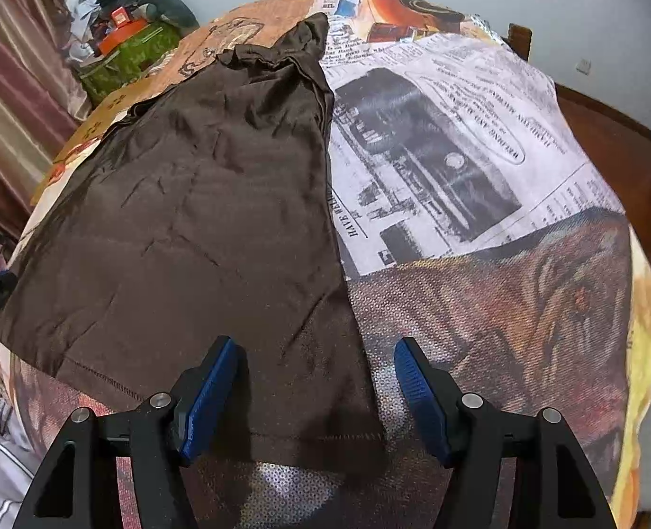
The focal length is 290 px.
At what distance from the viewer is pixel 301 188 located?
166mm

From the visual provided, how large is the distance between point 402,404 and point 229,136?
0.210 meters

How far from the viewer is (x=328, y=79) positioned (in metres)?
0.224

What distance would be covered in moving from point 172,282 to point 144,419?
0.089 metres

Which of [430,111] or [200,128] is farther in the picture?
[200,128]

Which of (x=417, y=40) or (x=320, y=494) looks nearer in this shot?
(x=320, y=494)

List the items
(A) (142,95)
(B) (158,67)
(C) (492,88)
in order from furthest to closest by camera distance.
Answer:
(B) (158,67)
(A) (142,95)
(C) (492,88)

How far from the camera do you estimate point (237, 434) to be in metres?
0.103

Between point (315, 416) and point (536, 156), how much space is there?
192mm

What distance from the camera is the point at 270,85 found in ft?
0.679

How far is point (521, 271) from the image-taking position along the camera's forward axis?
0.405 feet

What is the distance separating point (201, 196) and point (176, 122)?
10.9cm

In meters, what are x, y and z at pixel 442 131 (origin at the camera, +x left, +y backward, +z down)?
(-0.077, -0.167, -0.087)

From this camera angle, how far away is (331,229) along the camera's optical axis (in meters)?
0.151

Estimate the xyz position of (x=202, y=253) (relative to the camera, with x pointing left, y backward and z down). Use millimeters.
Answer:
(65, -145, -6)

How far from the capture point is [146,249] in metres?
0.149

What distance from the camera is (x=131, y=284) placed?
0.453 feet

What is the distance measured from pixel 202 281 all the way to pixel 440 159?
0.499ft

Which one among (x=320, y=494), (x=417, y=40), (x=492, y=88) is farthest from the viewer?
(x=417, y=40)

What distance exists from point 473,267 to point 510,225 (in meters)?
0.036

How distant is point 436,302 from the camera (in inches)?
4.93

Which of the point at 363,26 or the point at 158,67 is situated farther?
the point at 158,67

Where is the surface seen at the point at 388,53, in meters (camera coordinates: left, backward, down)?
(-0.065, -0.233, -0.211)
